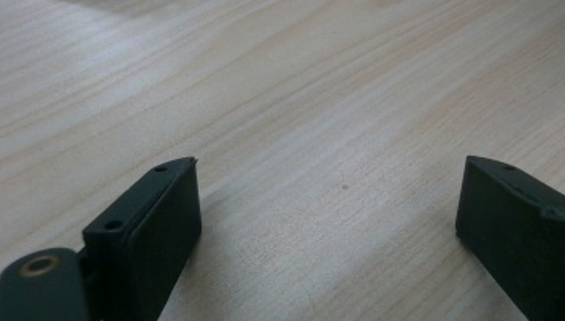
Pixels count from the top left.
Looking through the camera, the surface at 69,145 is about 12.0 cm away.
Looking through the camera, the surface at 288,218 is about 10.5 cm away.
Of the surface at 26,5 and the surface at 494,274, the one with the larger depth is the surface at 26,5.
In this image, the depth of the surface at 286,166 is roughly 11.3 cm.
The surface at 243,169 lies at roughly 11.3 cm from the camera.
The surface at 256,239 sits 10.2 cm from the camera.
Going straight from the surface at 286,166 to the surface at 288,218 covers 1.8 cm.
